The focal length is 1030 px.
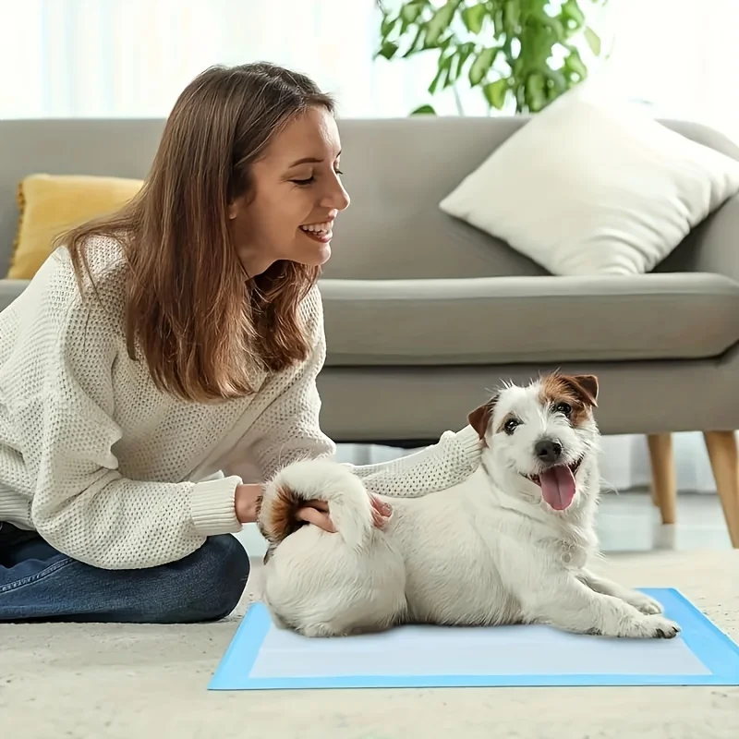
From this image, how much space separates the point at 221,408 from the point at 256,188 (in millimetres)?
317

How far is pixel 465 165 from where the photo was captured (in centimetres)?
258

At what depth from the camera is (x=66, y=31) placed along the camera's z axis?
330cm

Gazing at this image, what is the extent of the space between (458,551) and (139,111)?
2547 millimetres

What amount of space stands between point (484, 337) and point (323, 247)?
0.59 meters

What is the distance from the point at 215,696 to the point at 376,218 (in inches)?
66.0

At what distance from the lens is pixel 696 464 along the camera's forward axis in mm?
2938

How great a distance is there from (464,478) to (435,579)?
0.13 meters

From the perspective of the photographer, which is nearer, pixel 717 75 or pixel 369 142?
pixel 369 142

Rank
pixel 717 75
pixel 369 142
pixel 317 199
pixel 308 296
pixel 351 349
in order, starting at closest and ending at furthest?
pixel 317 199 < pixel 308 296 < pixel 351 349 < pixel 369 142 < pixel 717 75

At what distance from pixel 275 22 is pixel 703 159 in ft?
5.14

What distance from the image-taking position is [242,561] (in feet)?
4.66

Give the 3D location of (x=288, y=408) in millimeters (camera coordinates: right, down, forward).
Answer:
(-118, 58, 1503)

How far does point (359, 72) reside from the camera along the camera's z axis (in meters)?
3.30

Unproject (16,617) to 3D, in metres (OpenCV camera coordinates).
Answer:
(-0.48, 0.33, 1.38)

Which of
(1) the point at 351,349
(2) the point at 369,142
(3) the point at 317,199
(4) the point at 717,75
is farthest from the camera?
(4) the point at 717,75

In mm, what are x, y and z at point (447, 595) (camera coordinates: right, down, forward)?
(89, 257, 1169)

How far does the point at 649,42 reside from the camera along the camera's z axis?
3.16 metres

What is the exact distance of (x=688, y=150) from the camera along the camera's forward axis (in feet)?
7.72

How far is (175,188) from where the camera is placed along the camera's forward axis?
130 cm

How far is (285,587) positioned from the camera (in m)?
1.15

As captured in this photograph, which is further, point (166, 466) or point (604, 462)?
point (604, 462)
